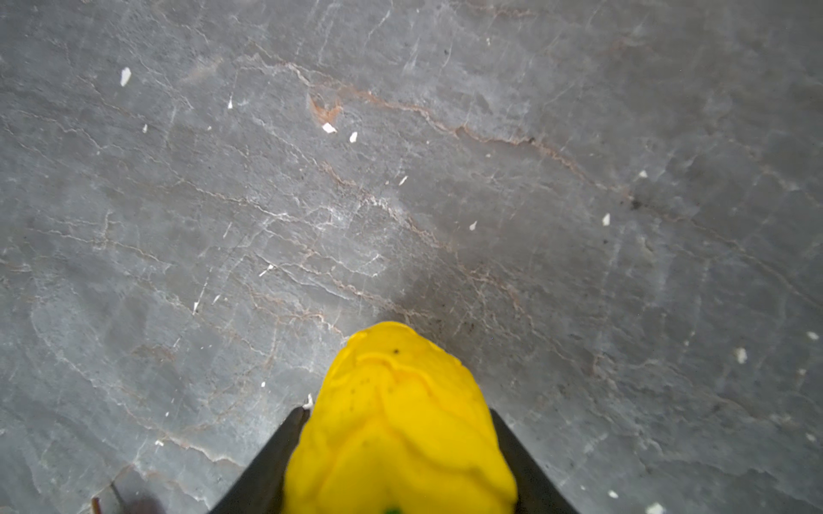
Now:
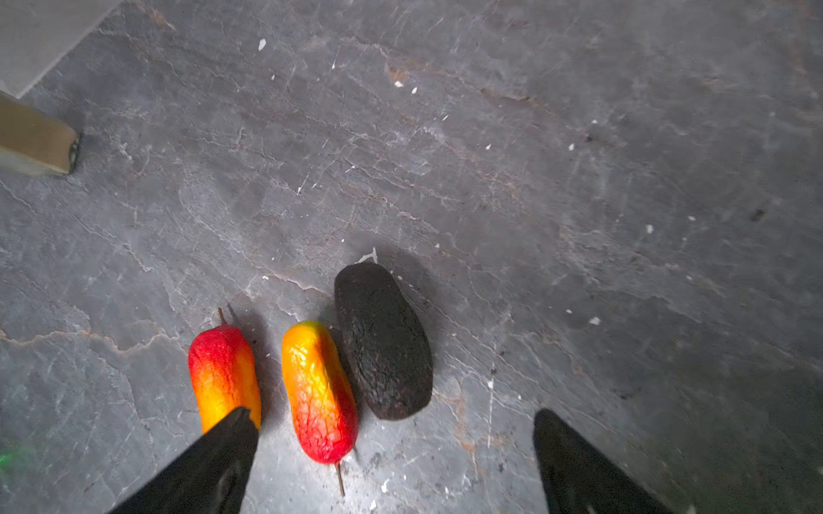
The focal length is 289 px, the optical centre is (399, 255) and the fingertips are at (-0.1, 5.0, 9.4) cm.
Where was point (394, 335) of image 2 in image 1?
out of view
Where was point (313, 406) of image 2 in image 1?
out of view
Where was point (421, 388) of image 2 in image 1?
out of view
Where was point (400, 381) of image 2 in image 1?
out of view
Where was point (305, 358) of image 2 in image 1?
out of view
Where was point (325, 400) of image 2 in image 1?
out of view
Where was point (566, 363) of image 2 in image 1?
out of view
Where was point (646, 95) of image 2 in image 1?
[729, 123]
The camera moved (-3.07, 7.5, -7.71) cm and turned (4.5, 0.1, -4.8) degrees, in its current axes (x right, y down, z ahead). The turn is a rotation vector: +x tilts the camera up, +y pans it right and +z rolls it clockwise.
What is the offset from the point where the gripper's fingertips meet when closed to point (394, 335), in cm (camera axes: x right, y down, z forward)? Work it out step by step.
Match in image 1: out of view, so can't triangulate
Depth by eye ≈ 16.5 cm
Right of the camera ≈ -0.3 cm
Down from the camera ≈ 4.3 cm
Offset = (right, down, depth) - fingertips = (-0.3, 4.3, 16.5) - (-0.1, 5.0, 9.4) = (-0.2, -0.7, 7.1) cm
Would the fingertips close on that exact spot? no
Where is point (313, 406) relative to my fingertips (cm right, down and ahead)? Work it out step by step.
Match in image 1: out of view, so can't triangulate
Depth by eye ≈ 17.3 cm
Right of the camera ≈ -5.1 cm
Down from the camera ≈ 8.5 cm
Offset = (right, down, depth) - fingertips = (-5.1, 8.5, 17.3) - (-0.1, 5.0, 9.4) = (-5.0, 3.5, 7.9) cm
Would the fingertips close on that exact spot? no
